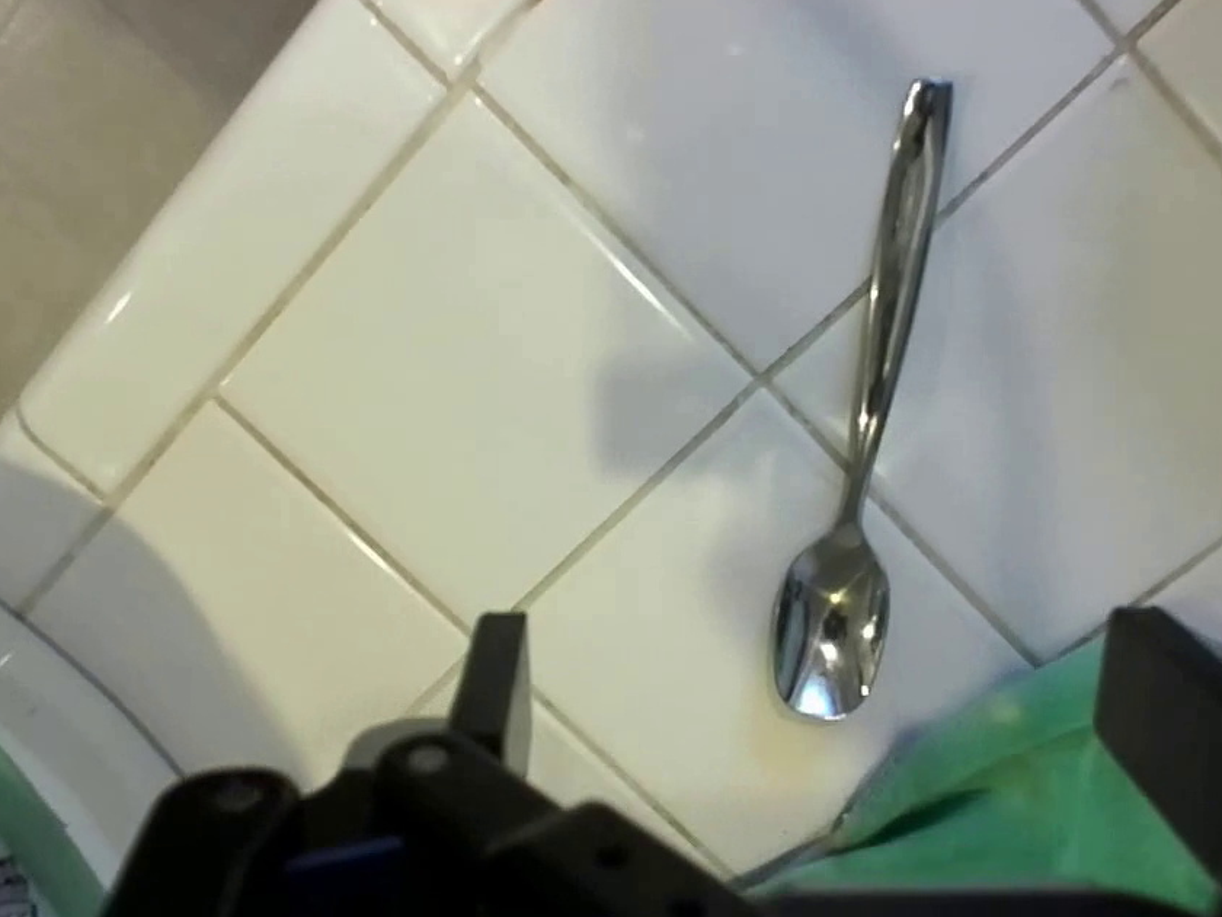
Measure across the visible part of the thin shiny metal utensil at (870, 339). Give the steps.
Actual size ≈ 16.3 cm
Endpoints: (816, 718), (905, 99)
Size in the image = √((905 − 816)² + (718 − 99)²) = 625 px
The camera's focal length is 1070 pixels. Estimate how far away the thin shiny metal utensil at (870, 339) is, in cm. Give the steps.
Depth = focal length × actual size / size in the image = 1070 × 16.3 / 625 = 27.9 cm
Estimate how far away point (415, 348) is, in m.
0.285
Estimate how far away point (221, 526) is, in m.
0.310
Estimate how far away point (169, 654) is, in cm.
32.7
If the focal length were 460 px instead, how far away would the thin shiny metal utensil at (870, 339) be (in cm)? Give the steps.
Depth = focal length × actual size / size in the image = 460 × 16.3 / 625 = 12.0 cm
